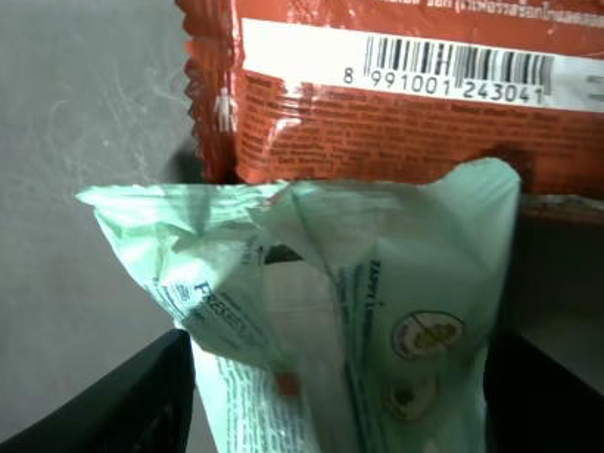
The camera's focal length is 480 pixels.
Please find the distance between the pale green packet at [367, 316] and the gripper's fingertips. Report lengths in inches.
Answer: around 1.0 inches
